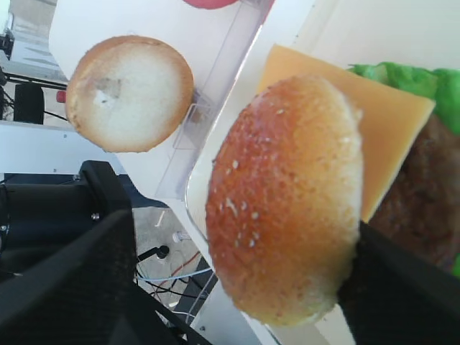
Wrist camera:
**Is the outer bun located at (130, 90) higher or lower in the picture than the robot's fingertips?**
higher

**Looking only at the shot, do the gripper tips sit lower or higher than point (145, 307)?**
higher

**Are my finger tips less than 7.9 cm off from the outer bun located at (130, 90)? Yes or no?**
no

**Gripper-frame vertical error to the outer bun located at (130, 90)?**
up: 2.2 cm

